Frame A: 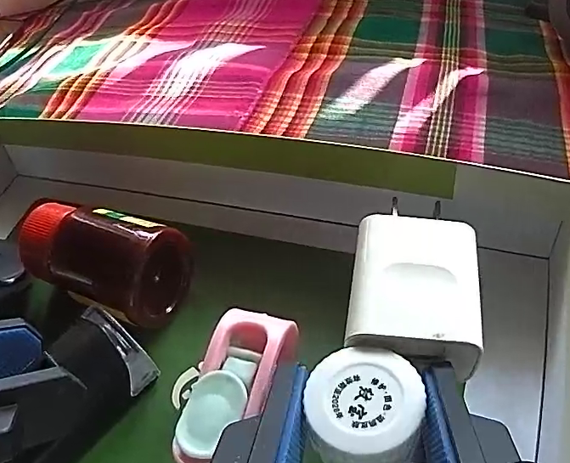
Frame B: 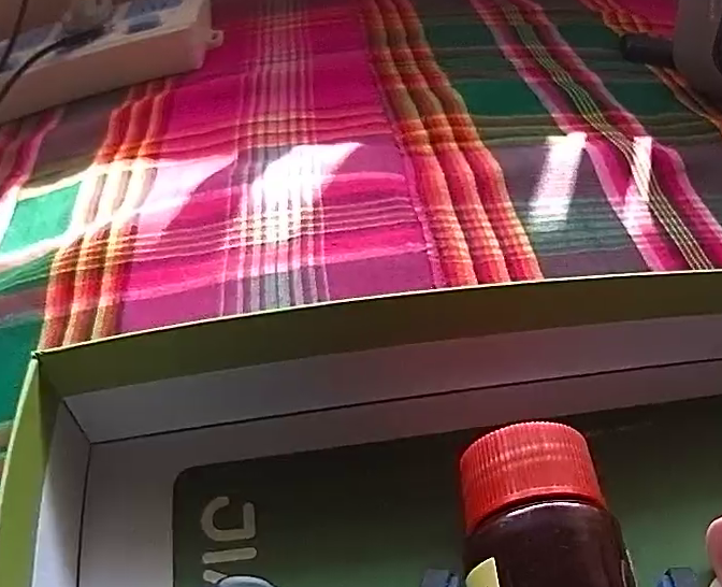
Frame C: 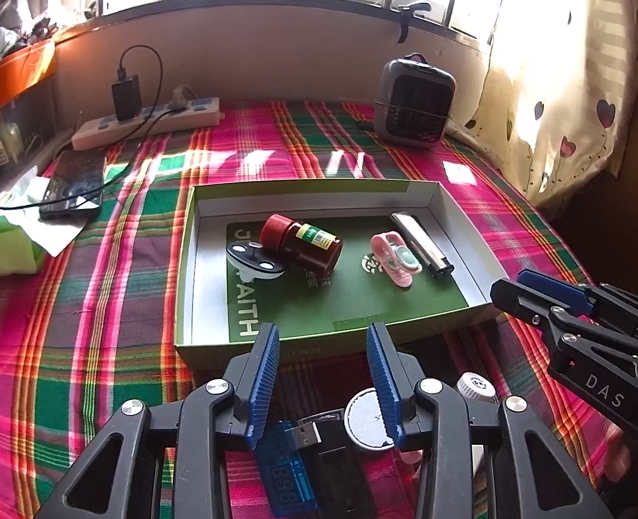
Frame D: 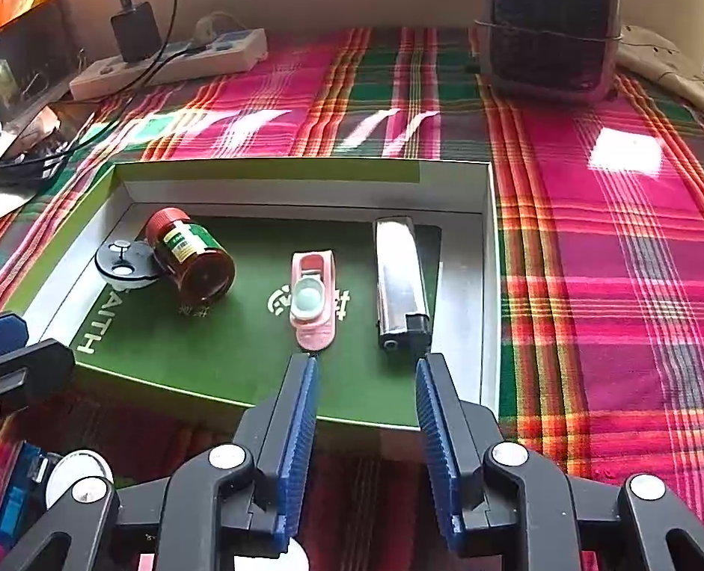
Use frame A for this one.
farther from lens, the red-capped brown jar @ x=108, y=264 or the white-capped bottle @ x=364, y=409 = The red-capped brown jar
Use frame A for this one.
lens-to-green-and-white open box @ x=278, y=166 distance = 172 millimeters
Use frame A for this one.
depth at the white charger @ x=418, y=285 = 123 millimeters
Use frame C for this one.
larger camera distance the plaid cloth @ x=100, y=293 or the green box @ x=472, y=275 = The green box
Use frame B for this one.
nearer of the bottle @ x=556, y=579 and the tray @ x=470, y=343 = The bottle
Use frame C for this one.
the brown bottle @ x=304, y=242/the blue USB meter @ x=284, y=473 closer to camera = The blue USB meter
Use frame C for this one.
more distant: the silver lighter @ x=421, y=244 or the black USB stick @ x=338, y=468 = The silver lighter
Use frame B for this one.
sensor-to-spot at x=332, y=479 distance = 151 millimeters
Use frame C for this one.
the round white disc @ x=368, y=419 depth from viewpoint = 129 millimeters
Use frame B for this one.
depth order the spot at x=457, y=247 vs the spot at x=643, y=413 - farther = The spot at x=457, y=247
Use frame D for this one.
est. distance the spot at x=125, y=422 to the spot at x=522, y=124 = 324 millimeters
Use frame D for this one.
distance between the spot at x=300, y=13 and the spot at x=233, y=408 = 518 millimeters
